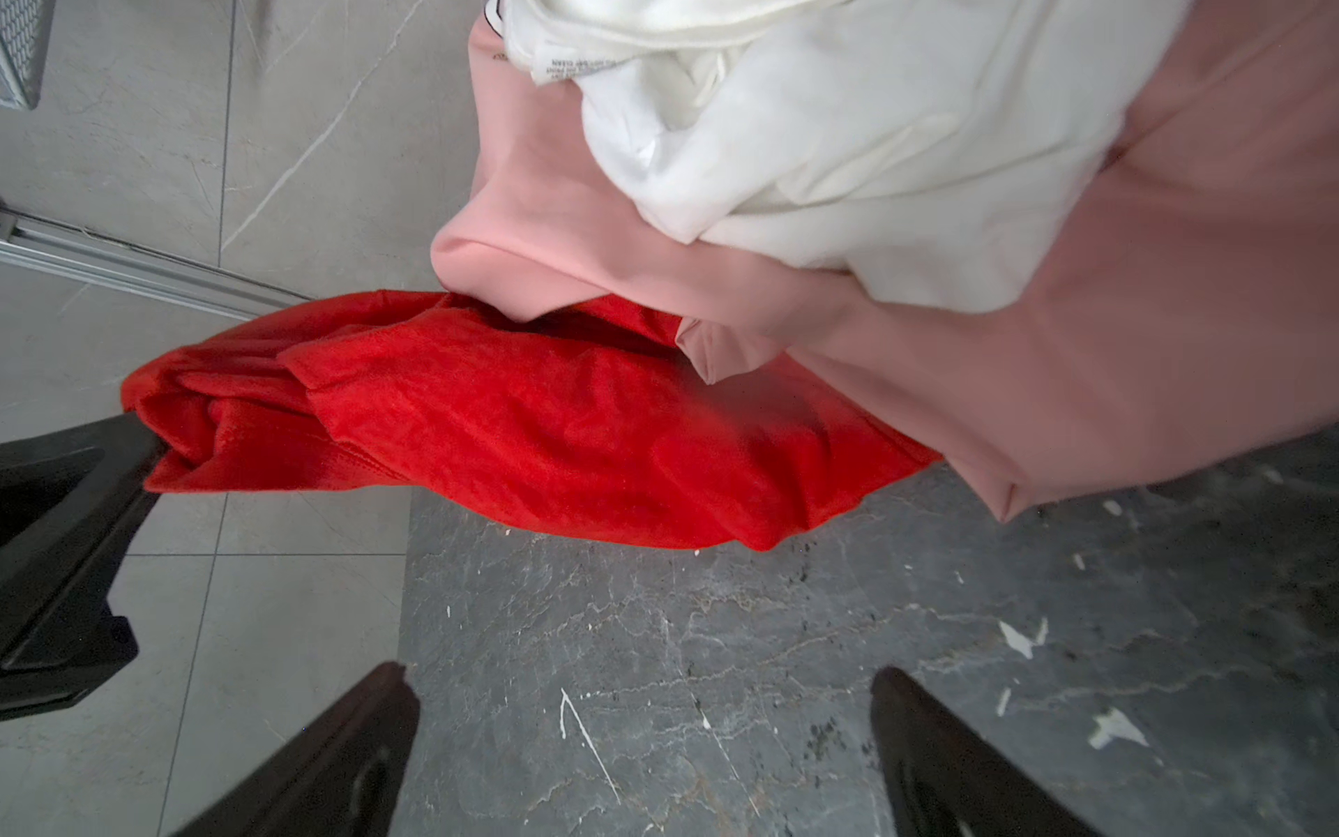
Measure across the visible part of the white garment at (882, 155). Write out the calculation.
Actual size ≈ 12.6 cm
Edge pixels: (594, 155), (1102, 155)
Size in the image = 1102 - 594 = 508 px
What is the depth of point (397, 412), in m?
0.166
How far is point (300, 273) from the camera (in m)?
0.547
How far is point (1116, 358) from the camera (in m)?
0.096
